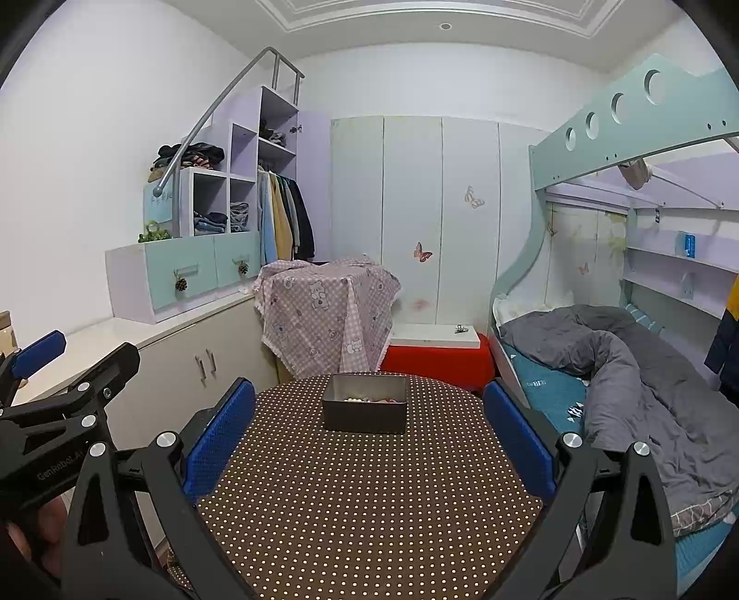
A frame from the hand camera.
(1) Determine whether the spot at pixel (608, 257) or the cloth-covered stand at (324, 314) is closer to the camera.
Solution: the cloth-covered stand at (324, 314)
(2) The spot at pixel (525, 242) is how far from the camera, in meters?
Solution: 1.7 m
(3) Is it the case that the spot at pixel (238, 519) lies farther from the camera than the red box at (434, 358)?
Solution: no
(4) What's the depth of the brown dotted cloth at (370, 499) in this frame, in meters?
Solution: 0.3 m
